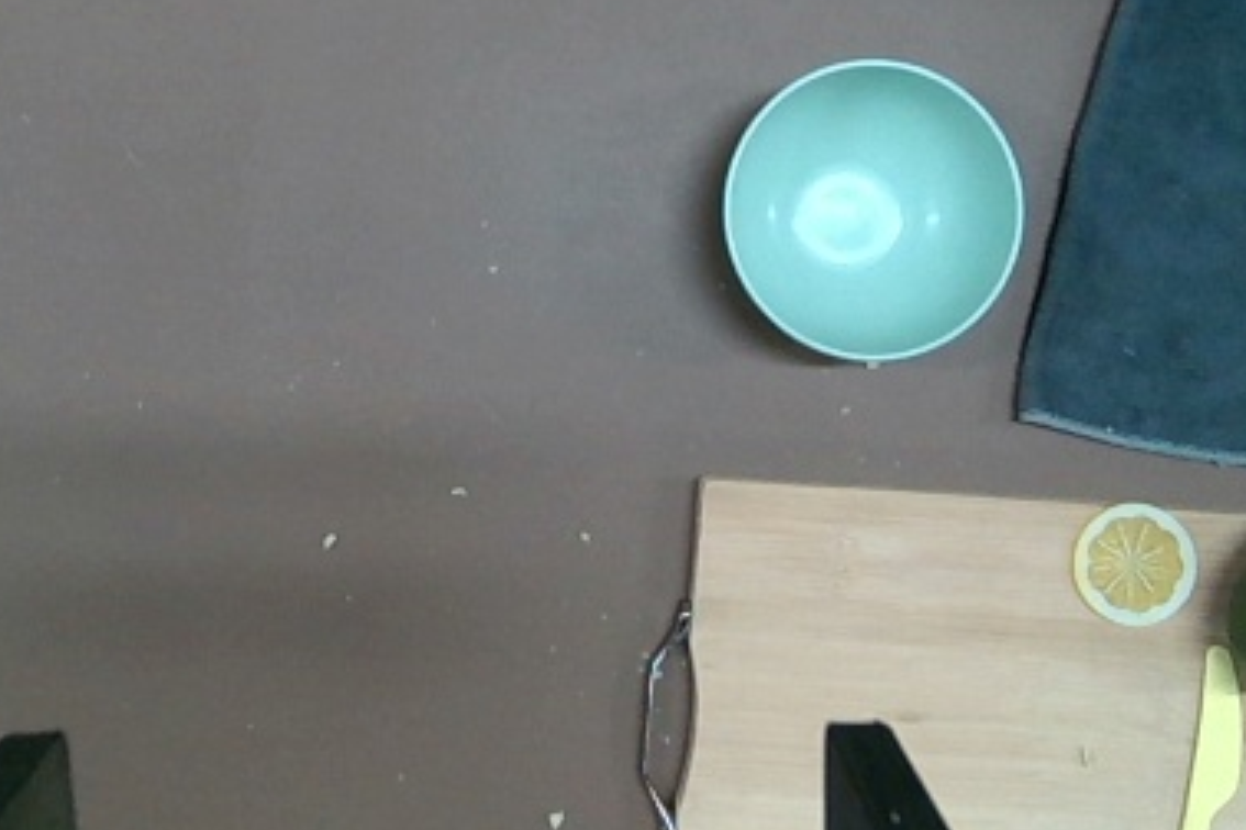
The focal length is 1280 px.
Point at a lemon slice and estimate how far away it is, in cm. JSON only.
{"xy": [1135, 554], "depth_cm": 60.2}
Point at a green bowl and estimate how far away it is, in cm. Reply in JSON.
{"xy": [871, 202], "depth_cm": 60.1}
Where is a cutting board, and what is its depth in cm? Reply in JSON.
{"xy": [921, 614], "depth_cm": 60.3}
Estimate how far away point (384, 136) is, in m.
0.612
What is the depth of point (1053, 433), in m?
0.614
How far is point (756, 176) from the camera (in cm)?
59.0
